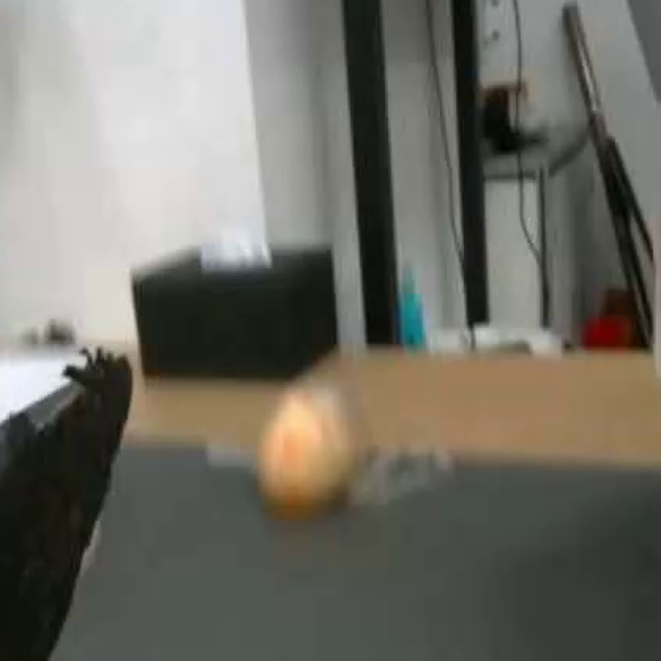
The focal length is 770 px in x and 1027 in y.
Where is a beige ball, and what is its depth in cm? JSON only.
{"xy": [306, 458], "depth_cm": 55.8}
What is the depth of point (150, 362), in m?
0.89
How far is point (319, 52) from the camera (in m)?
1.05
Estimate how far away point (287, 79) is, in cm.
99.2
